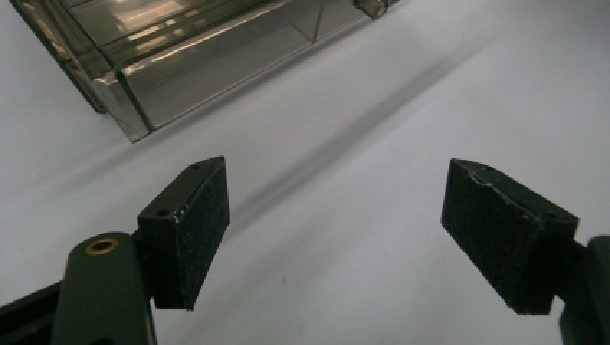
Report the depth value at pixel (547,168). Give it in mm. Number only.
195
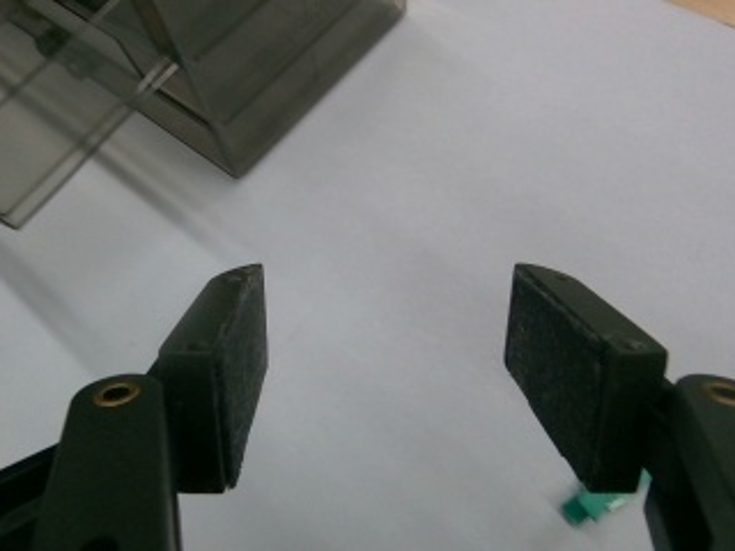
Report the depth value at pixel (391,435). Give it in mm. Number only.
184
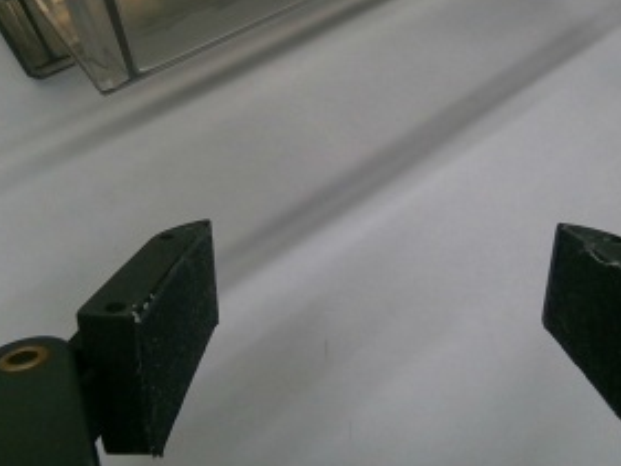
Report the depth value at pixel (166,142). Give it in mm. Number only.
172
